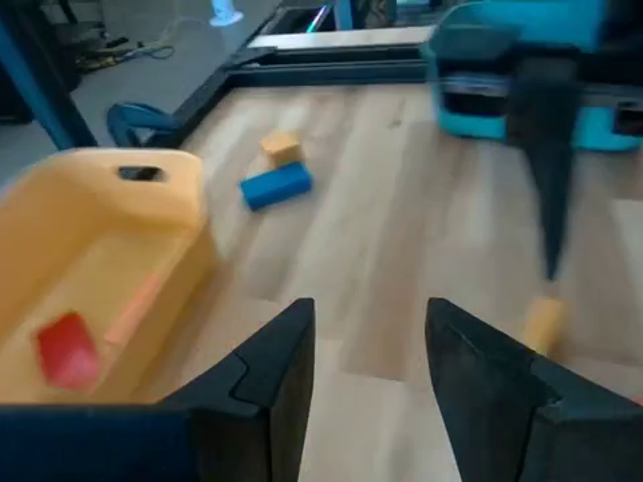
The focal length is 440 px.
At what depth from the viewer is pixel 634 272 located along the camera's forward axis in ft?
0.877

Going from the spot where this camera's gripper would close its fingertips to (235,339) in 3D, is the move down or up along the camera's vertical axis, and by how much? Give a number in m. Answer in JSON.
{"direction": "down", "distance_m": 0.044}

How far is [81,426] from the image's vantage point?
0.035 meters

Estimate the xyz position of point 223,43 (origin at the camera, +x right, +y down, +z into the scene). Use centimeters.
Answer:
(-74.8, -150.5, 333.4)

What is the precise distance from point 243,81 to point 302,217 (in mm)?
292

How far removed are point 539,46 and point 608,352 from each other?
0.170 m

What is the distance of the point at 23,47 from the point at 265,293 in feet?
5.432

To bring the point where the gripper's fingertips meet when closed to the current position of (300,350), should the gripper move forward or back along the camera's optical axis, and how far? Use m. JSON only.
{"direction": "back", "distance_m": 0.029}

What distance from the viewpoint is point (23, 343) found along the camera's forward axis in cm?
30.2

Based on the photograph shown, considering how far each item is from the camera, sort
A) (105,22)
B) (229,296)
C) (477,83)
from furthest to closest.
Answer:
(105,22) → (229,296) → (477,83)

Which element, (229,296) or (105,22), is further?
(105,22)

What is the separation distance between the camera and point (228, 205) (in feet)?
1.284

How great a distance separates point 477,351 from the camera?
76mm

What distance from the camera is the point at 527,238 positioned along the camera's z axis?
11.90 inches

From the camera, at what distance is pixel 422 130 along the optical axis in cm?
42.8

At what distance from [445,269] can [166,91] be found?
2946 mm

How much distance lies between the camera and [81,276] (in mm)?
343

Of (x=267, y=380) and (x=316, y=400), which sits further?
(x=316, y=400)

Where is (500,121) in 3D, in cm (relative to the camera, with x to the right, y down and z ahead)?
(15.5, -10.4, 37.0)

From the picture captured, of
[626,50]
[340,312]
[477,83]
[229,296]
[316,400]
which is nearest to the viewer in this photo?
[626,50]

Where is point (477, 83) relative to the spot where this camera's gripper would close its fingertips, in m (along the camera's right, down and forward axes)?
(0.056, -0.090, 0.081)

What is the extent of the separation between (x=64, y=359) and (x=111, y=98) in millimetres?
3092

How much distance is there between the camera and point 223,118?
519 millimetres

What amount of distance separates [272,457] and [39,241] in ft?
1.105

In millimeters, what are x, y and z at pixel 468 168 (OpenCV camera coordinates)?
(127, -63, 373)

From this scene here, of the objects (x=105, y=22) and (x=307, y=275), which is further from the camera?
(x=105, y=22)

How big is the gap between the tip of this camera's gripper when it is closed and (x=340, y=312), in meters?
0.178
